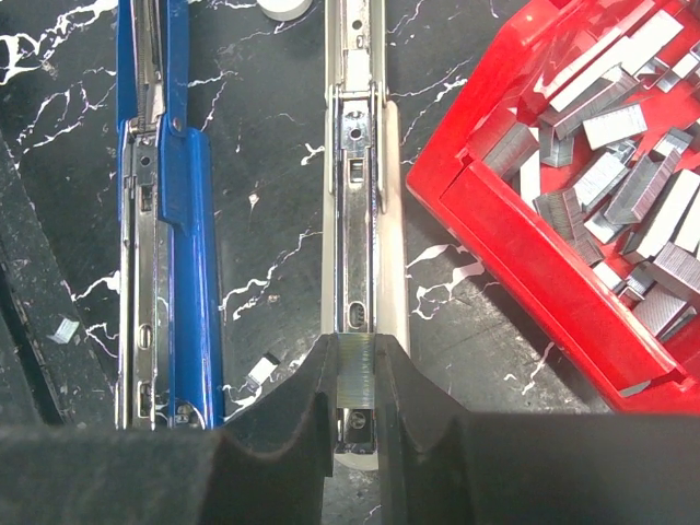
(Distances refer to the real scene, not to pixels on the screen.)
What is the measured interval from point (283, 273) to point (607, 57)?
157 mm

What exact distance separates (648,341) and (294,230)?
0.458 feet

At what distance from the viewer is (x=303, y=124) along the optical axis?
21.6 centimetres

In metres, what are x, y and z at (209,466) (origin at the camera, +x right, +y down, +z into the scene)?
(-0.012, 0.017, 0.040)

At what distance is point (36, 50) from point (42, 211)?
8.4 centimetres

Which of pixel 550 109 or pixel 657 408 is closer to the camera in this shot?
pixel 657 408

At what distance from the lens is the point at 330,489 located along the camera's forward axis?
7.57 inches

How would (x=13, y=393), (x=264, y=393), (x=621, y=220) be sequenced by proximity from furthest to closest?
(x=13, y=393), (x=264, y=393), (x=621, y=220)

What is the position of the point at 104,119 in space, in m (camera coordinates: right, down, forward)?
(-0.118, -0.069, 0.231)

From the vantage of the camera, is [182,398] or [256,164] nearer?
[182,398]

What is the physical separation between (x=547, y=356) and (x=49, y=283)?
0.236 metres

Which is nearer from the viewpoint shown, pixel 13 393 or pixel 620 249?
pixel 620 249

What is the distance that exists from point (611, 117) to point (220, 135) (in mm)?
167

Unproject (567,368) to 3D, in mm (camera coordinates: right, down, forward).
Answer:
(87, 42, 185)

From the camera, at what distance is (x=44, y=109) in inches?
9.35

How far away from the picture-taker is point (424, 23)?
8.38 inches

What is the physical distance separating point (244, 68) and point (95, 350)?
0.147 meters

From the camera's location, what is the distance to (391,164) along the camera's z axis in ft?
0.640

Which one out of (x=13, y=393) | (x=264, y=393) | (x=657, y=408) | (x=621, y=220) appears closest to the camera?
(x=657, y=408)

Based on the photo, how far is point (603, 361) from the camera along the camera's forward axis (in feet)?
0.496

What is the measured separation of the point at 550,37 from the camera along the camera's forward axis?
12.9 centimetres

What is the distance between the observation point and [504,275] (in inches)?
6.40

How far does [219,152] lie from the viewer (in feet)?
0.722
